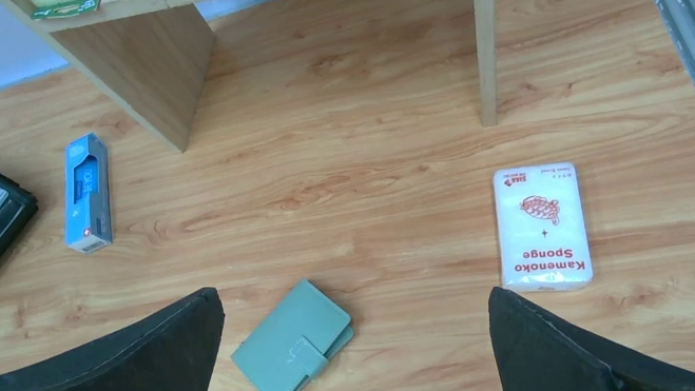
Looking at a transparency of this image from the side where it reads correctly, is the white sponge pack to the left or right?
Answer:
right
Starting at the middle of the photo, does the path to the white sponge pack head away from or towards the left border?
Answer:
away from
